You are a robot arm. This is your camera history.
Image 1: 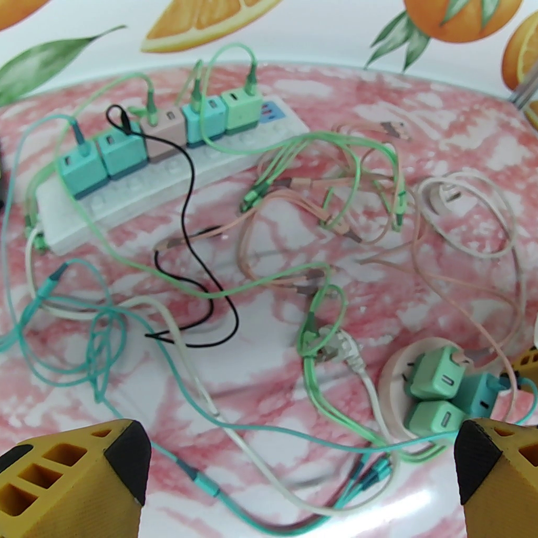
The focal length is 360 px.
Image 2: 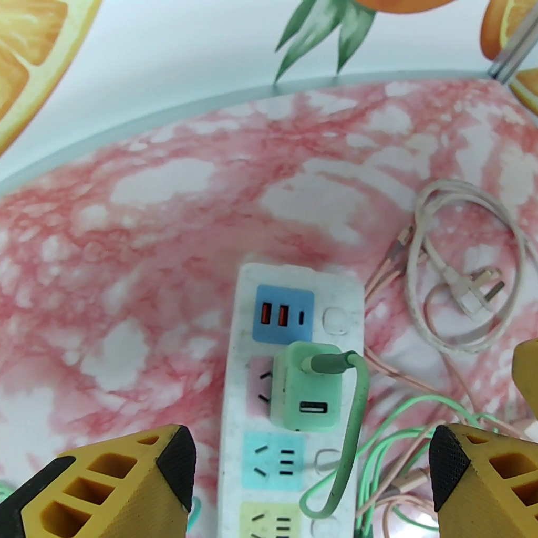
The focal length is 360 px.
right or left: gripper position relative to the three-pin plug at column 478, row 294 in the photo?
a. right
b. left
b.
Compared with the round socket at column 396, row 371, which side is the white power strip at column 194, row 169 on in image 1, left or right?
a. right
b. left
b.
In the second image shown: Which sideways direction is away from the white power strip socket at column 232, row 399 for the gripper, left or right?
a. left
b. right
b.
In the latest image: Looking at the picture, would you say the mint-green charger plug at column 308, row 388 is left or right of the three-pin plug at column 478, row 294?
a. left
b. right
a.
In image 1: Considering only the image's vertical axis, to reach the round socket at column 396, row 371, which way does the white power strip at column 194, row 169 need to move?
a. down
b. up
a.
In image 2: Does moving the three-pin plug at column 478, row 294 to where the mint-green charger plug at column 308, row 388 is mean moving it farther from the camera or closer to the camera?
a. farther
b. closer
b.
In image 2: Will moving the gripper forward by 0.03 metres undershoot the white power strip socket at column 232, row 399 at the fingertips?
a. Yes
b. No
a.
